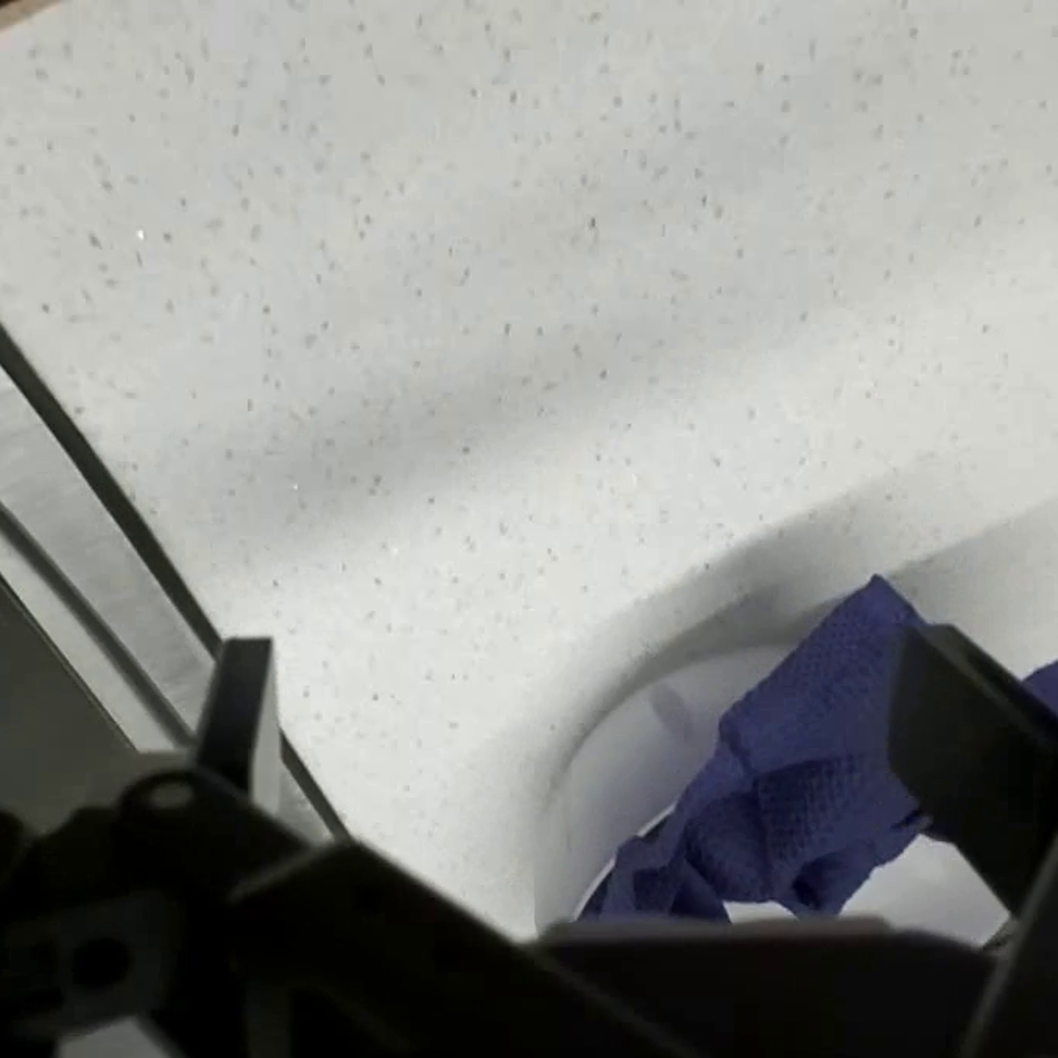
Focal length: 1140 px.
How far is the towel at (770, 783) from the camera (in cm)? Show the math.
Real span ~ 7.4 cm
Edge pixels: (719, 730), (863, 881)
Span in pixels = sqrt((863 - 719)**2 + (881 - 730)**2) = 209 px
Depth = focal length * real span / span in pixels = 1140 * 7.4 / 209 = 40.4 cm
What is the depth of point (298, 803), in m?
0.461
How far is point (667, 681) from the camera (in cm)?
46.6
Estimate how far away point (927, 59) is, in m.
0.347
